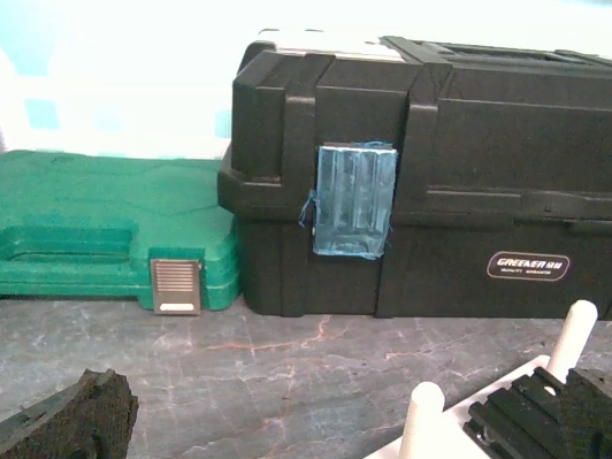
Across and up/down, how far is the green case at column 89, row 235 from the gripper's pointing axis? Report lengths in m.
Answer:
left: 0.196 m and down: 0.057 m
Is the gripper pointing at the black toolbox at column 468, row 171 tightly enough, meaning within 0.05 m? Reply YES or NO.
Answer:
NO
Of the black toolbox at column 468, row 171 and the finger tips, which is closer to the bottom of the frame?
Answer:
the finger tips
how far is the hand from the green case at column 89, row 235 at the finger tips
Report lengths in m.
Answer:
0.309 m
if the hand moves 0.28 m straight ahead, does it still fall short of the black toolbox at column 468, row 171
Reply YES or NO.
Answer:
NO
